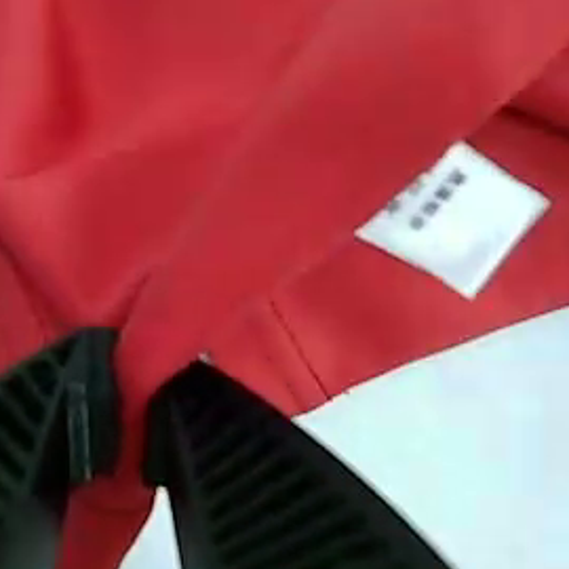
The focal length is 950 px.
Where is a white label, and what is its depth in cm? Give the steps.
Pixel: (454, 213)
Edge pixels: (414, 266), (496, 165)
Size in pixels = sqrt((496 - 414)**2 + (266 - 165)**2) = 130 px
Actual size ~ 2.8 cm
Depth = focal length * actual size / size in pixels = 950 * 2.8 / 130 = 20.5 cm
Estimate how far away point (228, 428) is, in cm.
11.5
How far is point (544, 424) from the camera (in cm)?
23.0
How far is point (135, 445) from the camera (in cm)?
13.4
